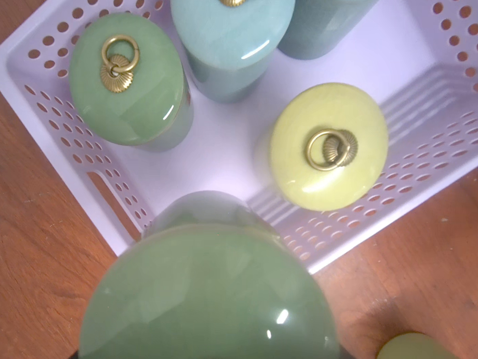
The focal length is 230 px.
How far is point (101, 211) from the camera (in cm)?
17.7
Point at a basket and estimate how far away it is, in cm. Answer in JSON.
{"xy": [443, 56], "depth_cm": 21.5}
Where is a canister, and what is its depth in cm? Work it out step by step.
Position in the image: (129, 87)
Endpoints: (73, 99), (182, 69)
Apparent size = √((182 - 73)² + (99 - 69)²) = 113 px
Real size ≈ 8.0 cm
Distance from the camera = focal length × real size / apparent size = 230 × 8.0 / 113 = 16.3 cm
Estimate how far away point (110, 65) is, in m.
0.146
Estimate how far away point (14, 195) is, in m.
0.264
